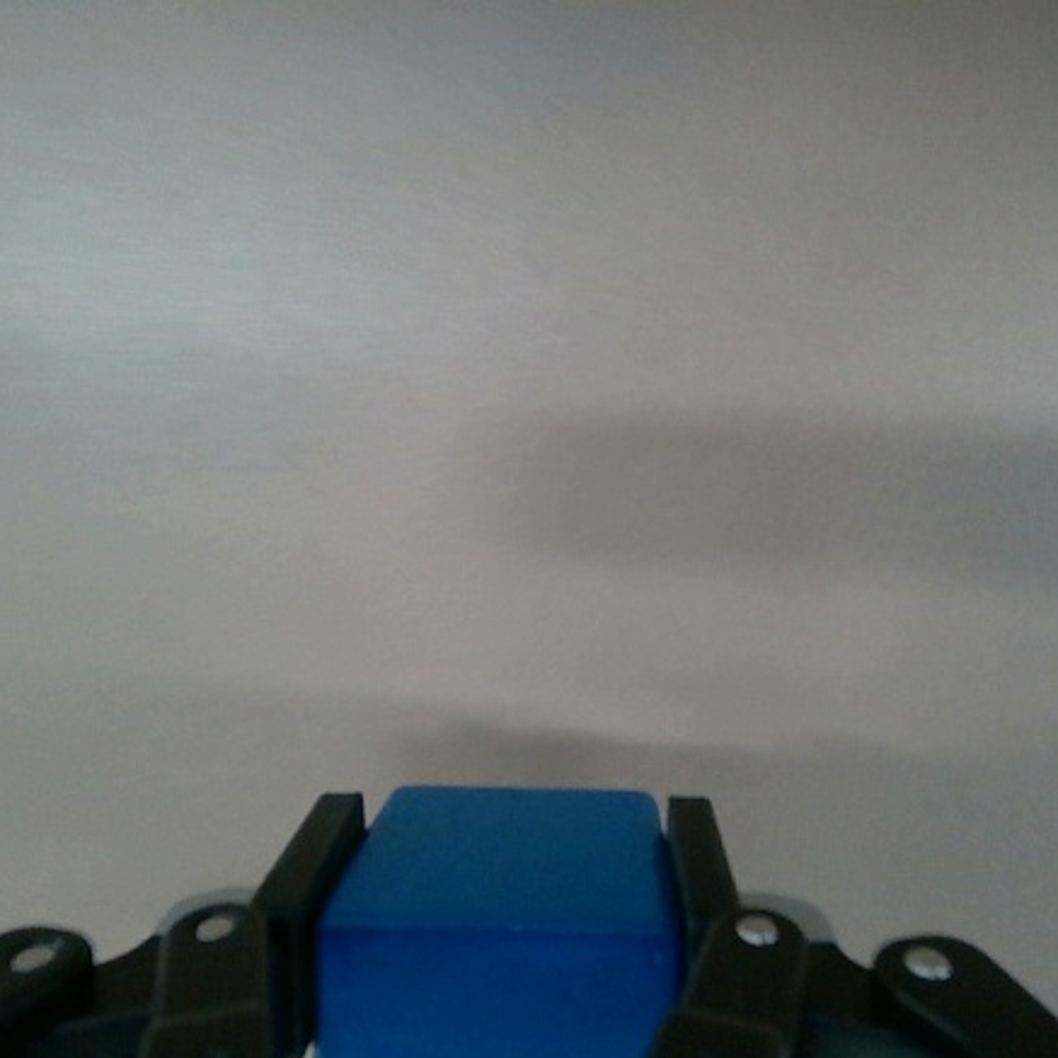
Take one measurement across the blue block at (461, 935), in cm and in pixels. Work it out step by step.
Actual size ≈ 4.6 cm
Endpoints: (318, 935), (683, 935)
Apparent size = 683 - 318 = 365 px
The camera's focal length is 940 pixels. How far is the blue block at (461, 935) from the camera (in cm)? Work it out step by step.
Depth = focal length * actual size / apparent size = 940 * 4.6 / 365 = 11.8 cm
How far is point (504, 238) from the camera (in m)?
0.180
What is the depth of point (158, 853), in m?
0.202
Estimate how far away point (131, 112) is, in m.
0.180
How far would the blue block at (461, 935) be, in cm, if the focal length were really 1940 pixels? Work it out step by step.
Depth = focal length * actual size / apparent size = 1940 * 4.6 / 365 = 24.4 cm
